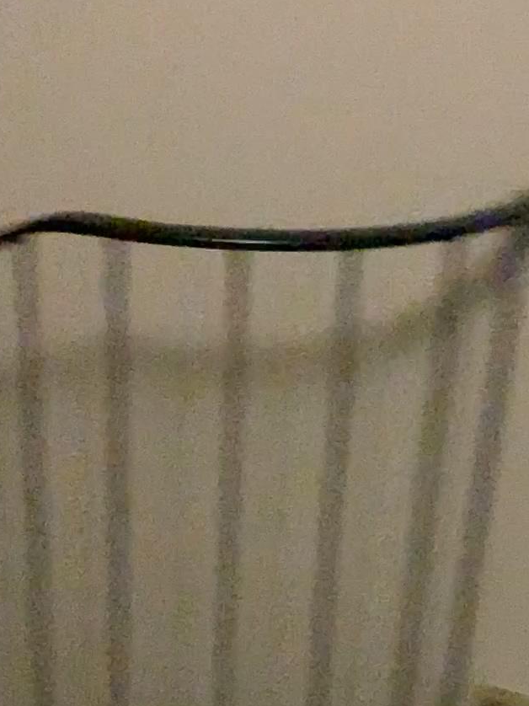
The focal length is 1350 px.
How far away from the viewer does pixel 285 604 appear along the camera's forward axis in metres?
2.32

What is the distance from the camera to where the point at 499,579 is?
2.13 m

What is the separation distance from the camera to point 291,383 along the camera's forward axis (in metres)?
2.18

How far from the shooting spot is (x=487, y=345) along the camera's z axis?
6.62 feet

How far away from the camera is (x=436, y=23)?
1.89 meters

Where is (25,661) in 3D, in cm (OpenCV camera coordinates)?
(-46, 60, 260)

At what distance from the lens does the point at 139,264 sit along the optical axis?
2.21 metres

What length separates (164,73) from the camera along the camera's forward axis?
208cm

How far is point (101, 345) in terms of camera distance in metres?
2.29

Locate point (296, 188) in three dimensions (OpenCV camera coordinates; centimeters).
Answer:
(5, -24, 206)

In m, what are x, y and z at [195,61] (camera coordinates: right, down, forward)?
(-0.10, -0.42, 2.05)

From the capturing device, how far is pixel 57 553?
248cm
